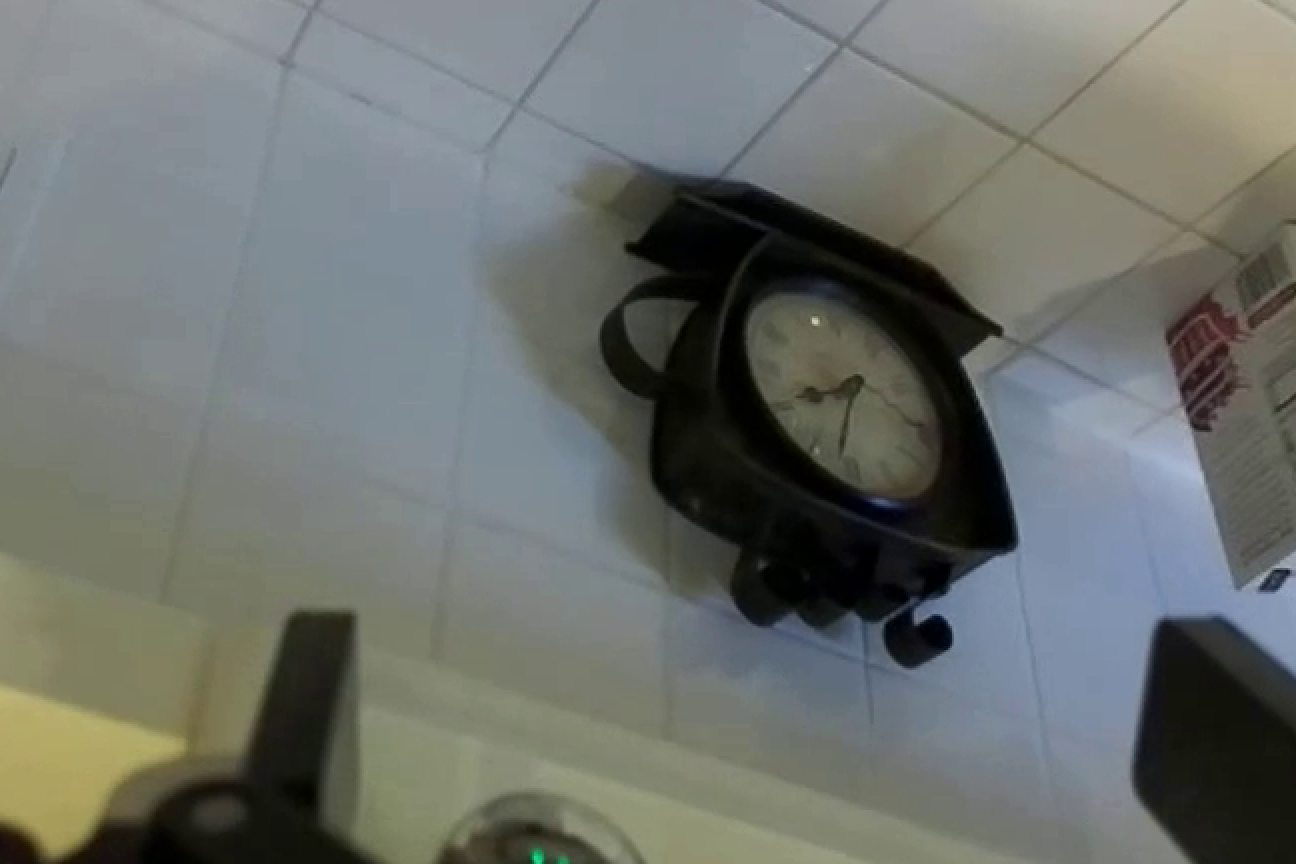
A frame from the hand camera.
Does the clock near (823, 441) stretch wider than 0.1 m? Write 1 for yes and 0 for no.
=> 1
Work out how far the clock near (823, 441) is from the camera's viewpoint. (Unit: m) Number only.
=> 0.681
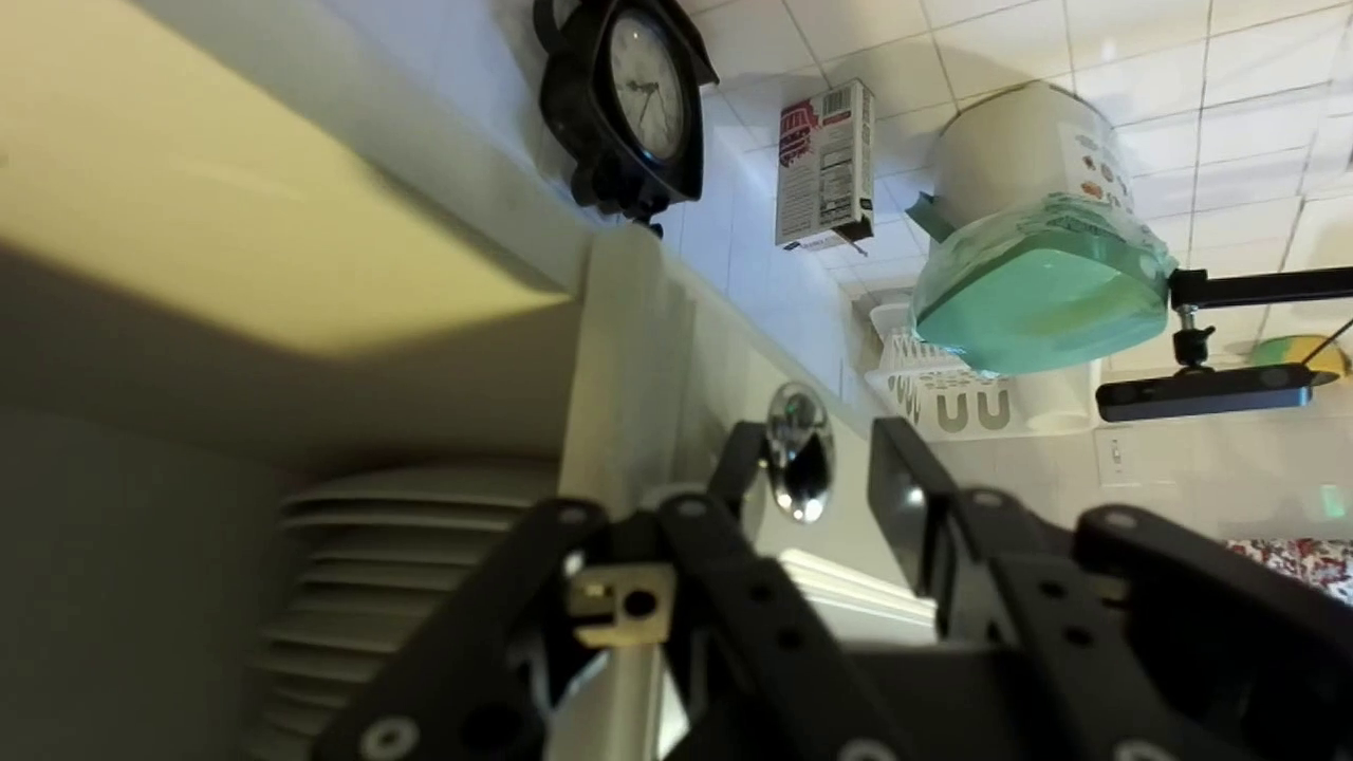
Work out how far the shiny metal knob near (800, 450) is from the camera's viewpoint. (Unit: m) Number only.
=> 0.166
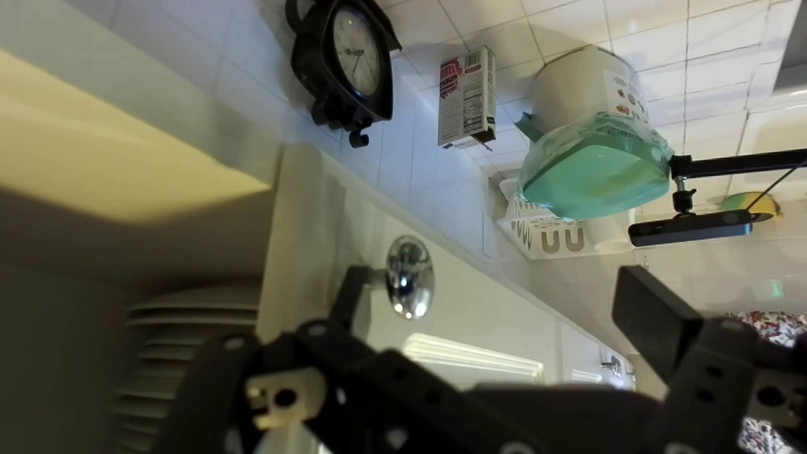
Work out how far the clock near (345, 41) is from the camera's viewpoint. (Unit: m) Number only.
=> 0.649
